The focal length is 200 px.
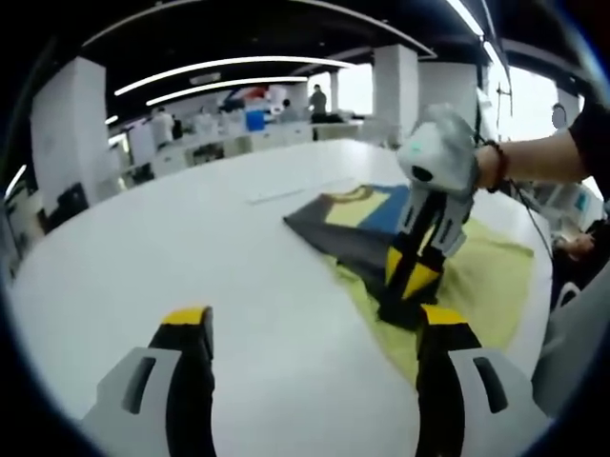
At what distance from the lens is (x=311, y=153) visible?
84.2 centimetres

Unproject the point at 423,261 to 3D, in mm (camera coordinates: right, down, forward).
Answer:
(118, 40, 189)

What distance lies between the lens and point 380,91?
3652 millimetres

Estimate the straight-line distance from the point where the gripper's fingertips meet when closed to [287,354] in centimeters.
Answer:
8.4

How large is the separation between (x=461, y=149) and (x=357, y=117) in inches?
170.89

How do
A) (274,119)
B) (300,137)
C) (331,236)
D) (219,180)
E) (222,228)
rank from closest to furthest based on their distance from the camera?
1. (331,236)
2. (222,228)
3. (219,180)
4. (300,137)
5. (274,119)

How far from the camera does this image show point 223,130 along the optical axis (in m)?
2.02

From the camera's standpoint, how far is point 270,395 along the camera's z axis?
0.12 metres

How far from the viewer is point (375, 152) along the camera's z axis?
0.85 metres

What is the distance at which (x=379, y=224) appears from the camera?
339 millimetres

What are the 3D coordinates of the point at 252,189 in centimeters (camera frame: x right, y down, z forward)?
(-15.8, -8.9, 51.0)

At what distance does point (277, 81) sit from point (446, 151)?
7222 millimetres

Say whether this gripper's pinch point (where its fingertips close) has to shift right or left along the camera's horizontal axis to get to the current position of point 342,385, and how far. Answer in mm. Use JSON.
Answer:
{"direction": "right", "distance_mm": 28}

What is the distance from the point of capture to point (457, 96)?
272.9 cm

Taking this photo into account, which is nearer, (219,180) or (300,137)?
(219,180)

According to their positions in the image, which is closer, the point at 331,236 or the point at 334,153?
the point at 331,236

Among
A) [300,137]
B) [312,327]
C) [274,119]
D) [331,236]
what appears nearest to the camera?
[312,327]

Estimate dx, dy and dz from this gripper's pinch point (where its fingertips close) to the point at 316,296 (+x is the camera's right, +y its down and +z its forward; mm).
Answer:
(8, 33, 98)

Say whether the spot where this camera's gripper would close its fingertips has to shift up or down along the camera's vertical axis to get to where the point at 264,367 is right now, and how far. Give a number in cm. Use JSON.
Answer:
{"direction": "down", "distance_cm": 8.2}

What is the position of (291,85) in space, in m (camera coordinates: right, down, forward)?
(-0.715, -4.651, 5.631)

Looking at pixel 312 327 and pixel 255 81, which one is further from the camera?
pixel 255 81

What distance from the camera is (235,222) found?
0.37 m

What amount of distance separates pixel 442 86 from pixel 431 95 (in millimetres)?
394

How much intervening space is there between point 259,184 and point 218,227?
0.724 feet

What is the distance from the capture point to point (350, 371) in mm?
143

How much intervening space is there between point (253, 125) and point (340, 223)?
2305 mm

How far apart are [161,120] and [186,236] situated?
4.17m
